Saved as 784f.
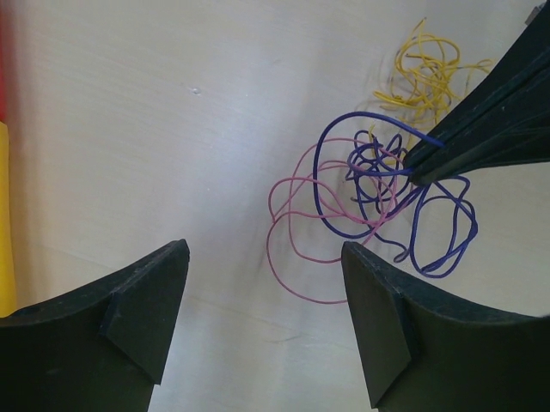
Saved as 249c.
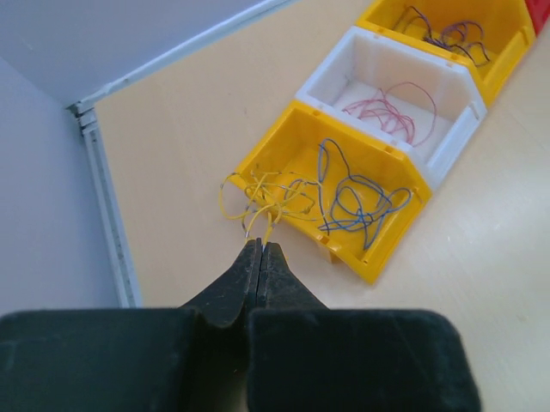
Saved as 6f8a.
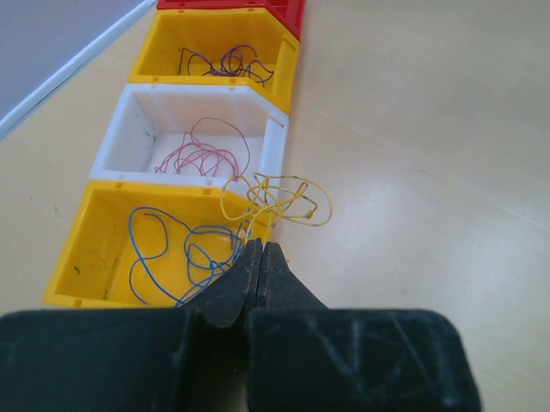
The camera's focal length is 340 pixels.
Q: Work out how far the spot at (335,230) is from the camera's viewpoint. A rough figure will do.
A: It's roughly 36 cm from the lens.
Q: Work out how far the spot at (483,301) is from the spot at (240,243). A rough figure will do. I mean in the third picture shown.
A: Around 24 cm, point to point.
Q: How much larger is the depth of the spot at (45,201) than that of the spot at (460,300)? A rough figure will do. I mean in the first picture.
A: I'd say 14 cm.
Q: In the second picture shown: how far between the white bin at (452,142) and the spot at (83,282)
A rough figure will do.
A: Around 46 cm.
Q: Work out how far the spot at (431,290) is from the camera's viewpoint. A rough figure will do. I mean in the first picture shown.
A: Around 9 cm.
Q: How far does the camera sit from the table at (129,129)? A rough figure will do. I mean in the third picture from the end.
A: 23 cm.
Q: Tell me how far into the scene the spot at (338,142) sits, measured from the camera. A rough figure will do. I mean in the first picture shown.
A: It's 26 cm away.
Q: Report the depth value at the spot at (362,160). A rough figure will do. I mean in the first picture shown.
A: The camera is 25 cm from the spot at (362,160).
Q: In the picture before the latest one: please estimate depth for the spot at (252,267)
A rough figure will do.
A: About 11 cm from the camera.
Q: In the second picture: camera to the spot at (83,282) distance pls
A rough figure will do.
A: I'd say 41 cm.
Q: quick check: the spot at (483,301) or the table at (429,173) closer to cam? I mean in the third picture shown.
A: The spot at (483,301) sits closer.
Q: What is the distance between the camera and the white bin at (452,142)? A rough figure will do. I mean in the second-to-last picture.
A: About 36 cm from the camera.
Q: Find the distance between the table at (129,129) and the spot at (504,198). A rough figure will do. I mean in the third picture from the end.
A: 29 cm
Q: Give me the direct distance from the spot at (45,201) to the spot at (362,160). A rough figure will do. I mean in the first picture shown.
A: Straight line: 22 cm.
